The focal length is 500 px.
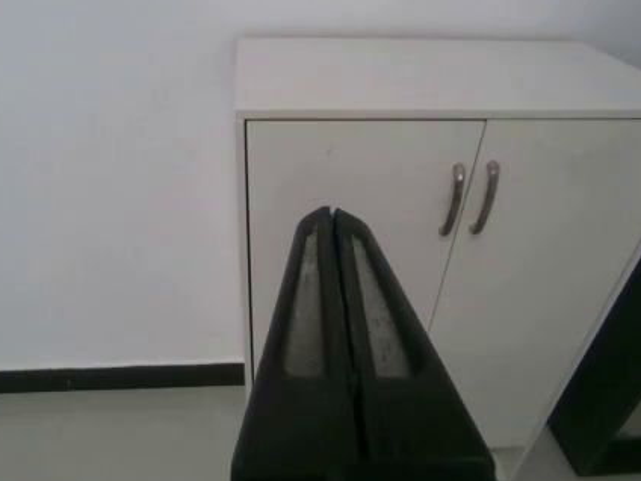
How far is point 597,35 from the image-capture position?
79.4cm

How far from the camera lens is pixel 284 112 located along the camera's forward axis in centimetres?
47.9

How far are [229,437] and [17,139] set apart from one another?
0.72 metres

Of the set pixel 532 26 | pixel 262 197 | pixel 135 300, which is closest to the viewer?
pixel 262 197

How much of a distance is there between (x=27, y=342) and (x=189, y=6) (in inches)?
30.23

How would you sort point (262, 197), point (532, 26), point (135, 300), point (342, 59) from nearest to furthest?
point (262, 197)
point (342, 59)
point (532, 26)
point (135, 300)

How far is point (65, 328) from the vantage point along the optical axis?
1.00 metres

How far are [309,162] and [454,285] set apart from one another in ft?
0.91

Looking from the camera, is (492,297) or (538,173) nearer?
(538,173)

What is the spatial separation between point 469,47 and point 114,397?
1005 mm

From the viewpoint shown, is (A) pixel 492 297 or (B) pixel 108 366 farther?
(B) pixel 108 366

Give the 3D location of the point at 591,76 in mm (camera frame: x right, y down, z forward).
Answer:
(336, -204, 638)

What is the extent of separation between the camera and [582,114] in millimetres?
545

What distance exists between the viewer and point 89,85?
72.6 cm

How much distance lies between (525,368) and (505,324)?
12.0 cm

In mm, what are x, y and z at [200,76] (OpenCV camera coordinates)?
(-181, -246, 741)

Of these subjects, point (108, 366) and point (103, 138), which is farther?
point (108, 366)

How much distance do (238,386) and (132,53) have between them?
758mm

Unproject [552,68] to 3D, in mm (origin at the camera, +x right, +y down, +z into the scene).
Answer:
(295, -219, 653)

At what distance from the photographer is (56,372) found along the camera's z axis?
3.484 feet

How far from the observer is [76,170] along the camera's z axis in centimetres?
80.1

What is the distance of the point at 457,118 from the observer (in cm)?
52.5

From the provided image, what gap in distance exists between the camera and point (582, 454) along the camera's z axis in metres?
1.04
